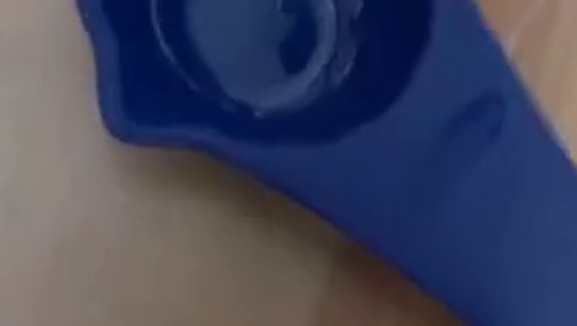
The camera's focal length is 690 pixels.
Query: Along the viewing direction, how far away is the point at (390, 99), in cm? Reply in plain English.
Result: Looking through the camera, the point at (390, 99) is about 10.6 cm away.
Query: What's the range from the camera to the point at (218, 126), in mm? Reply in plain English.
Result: In this image, the depth of the point at (218, 126) is roughly 102 mm.
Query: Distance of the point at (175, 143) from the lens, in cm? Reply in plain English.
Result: From the viewpoint of this photo, the point at (175, 143) is 9.9 cm away.
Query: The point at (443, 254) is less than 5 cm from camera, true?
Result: Nope
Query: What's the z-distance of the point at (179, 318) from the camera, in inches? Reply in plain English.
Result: The point at (179, 318) has a depth from the camera of 4.5 in.
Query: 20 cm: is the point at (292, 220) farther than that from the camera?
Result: Nope
